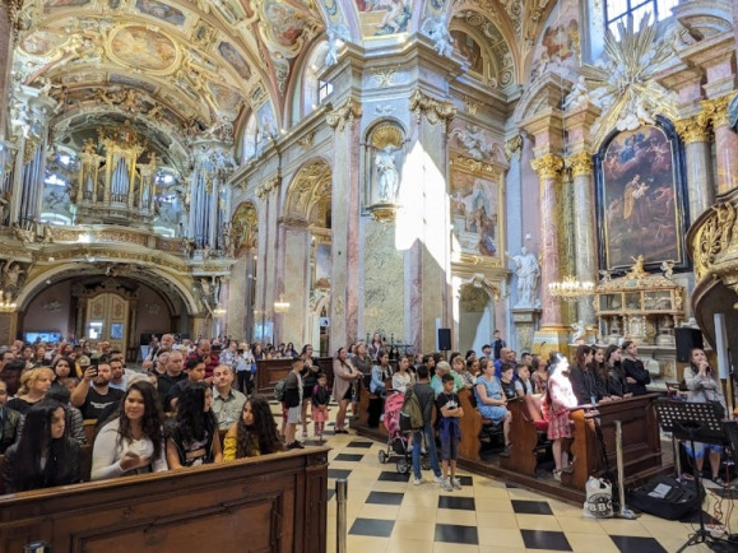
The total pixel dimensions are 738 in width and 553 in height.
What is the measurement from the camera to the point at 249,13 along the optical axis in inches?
577

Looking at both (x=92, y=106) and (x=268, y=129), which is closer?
(x=268, y=129)

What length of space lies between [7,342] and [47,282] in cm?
271

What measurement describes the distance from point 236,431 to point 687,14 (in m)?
10.9

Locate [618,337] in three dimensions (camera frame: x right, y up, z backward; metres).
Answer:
(5.38, -1.30, -10.14)

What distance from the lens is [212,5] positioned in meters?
15.0

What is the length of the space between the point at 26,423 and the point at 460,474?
432 cm

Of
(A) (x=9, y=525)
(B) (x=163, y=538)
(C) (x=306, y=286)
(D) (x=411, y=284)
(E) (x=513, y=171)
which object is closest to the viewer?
(A) (x=9, y=525)

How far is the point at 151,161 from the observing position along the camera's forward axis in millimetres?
22541

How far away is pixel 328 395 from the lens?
273 inches

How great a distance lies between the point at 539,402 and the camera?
5367 millimetres

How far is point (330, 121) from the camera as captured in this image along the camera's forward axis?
39.6 ft

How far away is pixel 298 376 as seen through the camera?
6277 mm

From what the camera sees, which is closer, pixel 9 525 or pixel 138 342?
pixel 9 525

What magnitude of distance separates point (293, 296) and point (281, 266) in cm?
103

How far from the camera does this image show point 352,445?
6.70m

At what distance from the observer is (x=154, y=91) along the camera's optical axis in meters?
20.5

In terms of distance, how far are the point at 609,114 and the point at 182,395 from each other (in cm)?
1185

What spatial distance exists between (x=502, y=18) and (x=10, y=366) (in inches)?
550

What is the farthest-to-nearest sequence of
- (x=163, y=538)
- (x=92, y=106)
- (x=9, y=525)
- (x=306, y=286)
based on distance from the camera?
(x=92, y=106) > (x=306, y=286) > (x=163, y=538) > (x=9, y=525)

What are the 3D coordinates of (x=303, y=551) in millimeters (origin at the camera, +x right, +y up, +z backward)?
(-364, -1546, -2713)

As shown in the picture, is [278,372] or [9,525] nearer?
[9,525]

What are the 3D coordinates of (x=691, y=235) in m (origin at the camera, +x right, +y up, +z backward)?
(4.05, 0.52, -5.88)
